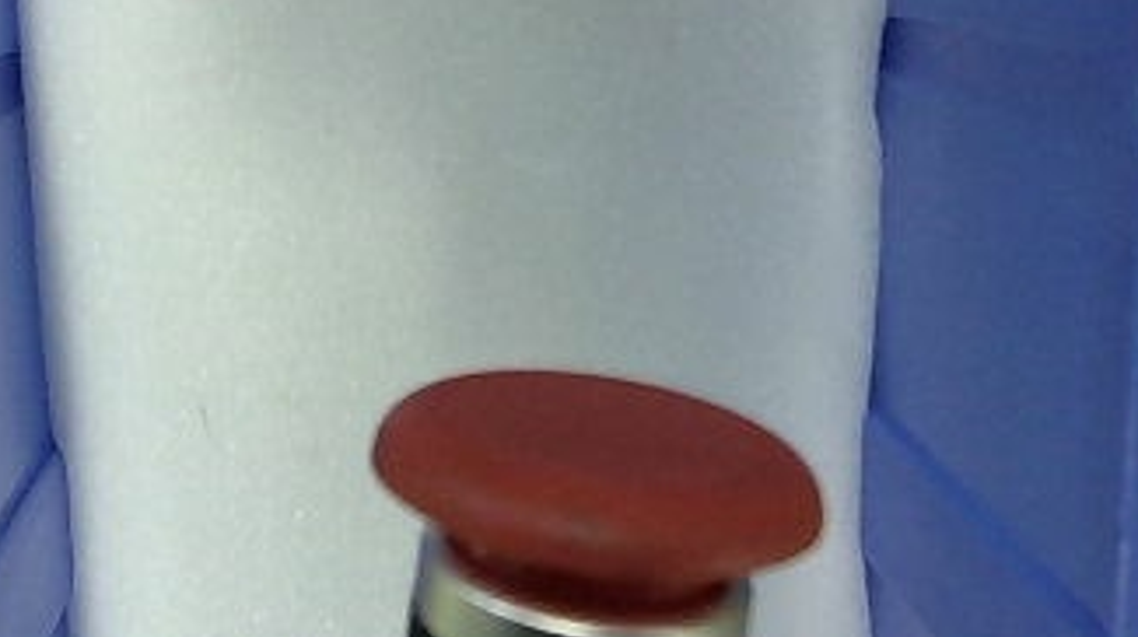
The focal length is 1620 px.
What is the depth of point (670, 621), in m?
0.13
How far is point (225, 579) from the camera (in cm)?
34.6
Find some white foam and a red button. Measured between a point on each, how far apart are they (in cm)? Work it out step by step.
White foam: pixel (439, 71), depth ~ 32.6 cm
Red button: pixel (593, 491), depth ~ 13.7 cm
Difference in the image plane ~ 5.1 cm
Depth difference = 32.6 - 13.7 = 18.9 cm
Straight-line distance = sqrt(difference in the image plane**2 + depth difference**2) = sqrt(5.1**2 + 18.9**2) = 19.6 cm
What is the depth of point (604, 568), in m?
0.13
